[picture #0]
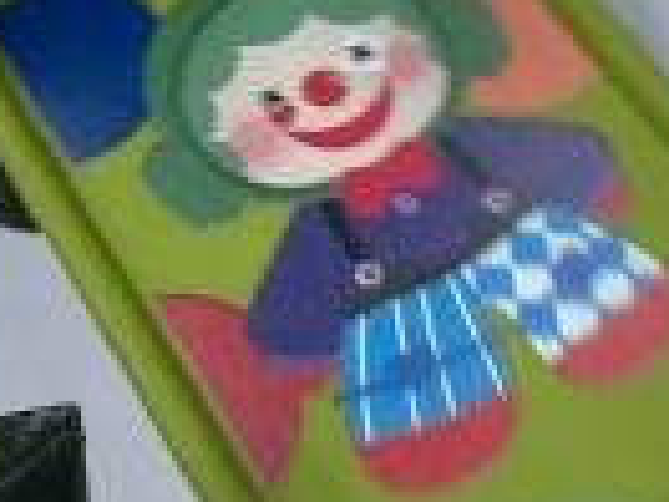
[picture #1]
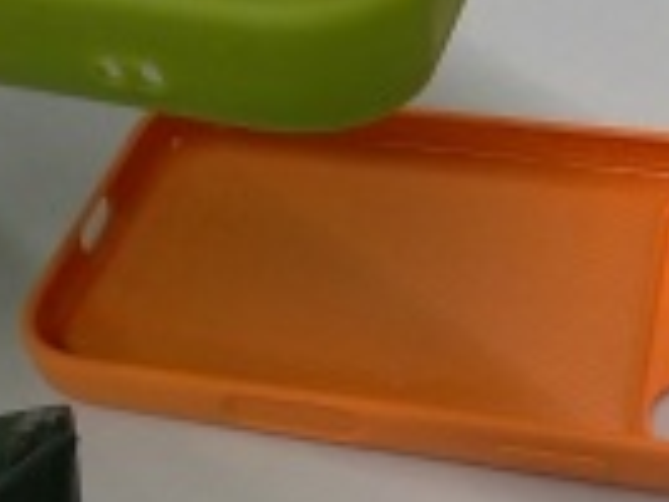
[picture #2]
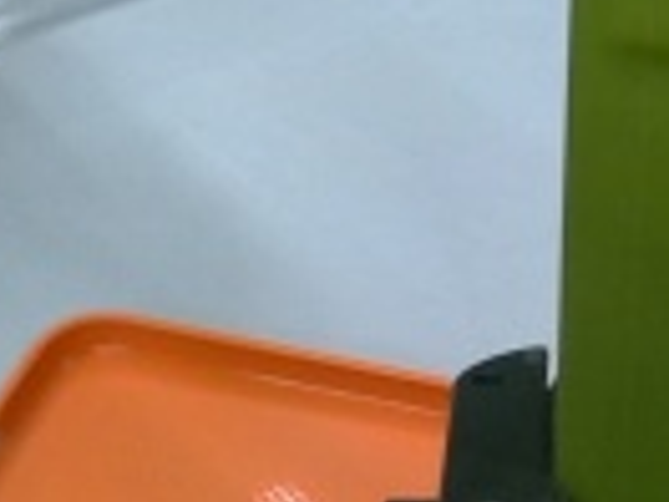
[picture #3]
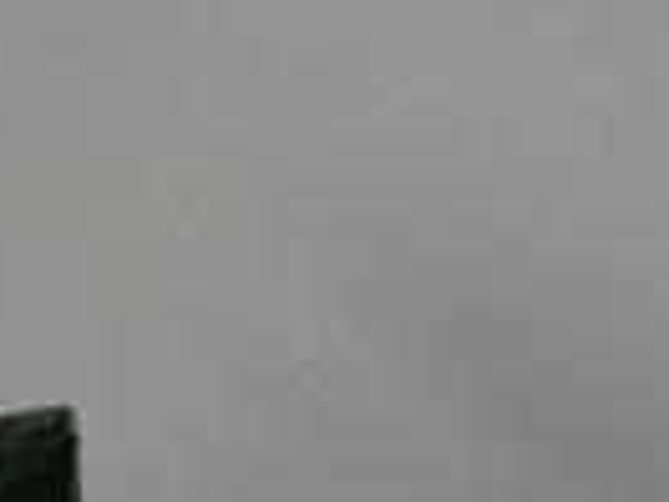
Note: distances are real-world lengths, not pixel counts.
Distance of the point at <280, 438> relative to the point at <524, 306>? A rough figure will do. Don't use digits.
Two inches

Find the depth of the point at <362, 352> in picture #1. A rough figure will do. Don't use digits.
Eight inches

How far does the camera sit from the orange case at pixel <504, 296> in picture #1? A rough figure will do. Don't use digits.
Eight inches

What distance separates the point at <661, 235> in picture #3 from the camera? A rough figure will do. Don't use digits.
Seven inches

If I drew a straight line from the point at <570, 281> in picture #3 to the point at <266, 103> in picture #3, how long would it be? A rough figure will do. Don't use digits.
Three inches

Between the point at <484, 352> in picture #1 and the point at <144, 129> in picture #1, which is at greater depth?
The point at <144, 129> in picture #1

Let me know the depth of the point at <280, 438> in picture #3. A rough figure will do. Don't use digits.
Seven inches

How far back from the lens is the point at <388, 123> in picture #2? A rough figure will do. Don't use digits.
Twelve inches

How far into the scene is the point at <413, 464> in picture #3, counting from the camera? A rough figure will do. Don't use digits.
Six inches

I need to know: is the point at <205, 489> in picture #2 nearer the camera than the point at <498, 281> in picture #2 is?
Yes

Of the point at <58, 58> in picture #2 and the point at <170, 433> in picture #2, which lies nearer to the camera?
The point at <170, 433> in picture #2

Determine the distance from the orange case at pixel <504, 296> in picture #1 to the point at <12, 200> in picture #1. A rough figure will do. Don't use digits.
Four inches

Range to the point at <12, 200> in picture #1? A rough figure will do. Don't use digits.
Ten inches

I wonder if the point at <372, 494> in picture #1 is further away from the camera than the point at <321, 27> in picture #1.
Yes

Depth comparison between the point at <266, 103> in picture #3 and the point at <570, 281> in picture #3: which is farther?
The point at <266, 103> in picture #3

